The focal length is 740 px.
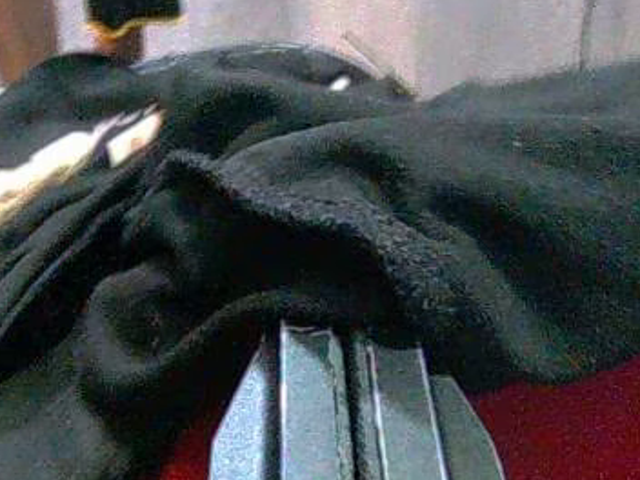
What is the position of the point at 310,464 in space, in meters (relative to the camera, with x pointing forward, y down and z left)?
(0.072, 0.022, 0.001)

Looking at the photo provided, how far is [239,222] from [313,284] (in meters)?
0.016

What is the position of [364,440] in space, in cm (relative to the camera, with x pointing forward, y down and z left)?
(7.6, 2.0, -0.4)

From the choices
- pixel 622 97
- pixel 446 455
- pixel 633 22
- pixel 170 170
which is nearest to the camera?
pixel 446 455

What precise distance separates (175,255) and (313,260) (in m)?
0.028

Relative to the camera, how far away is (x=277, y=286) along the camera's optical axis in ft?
0.323

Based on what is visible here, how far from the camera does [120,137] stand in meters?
0.324

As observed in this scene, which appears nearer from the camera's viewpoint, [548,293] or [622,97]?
[548,293]

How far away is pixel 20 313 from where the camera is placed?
141mm

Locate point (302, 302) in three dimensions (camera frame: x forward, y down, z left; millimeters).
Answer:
(91, 8, 2)

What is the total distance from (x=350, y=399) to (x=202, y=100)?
2.89 inches

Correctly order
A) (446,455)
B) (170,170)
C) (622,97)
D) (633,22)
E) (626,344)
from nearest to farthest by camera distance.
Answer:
(446,455) → (626,344) → (170,170) → (622,97) → (633,22)

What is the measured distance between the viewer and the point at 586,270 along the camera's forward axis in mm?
96

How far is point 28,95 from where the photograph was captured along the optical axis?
1.184ft

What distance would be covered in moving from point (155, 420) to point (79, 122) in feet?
0.902

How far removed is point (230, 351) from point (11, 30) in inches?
33.03

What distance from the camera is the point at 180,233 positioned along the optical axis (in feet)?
0.371

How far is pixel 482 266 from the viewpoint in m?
0.096

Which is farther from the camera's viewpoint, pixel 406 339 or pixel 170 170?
pixel 170 170

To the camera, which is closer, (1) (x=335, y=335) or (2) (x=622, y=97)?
(1) (x=335, y=335)

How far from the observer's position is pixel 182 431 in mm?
113

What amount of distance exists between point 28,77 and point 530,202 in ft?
1.091

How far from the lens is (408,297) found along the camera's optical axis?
0.088 meters
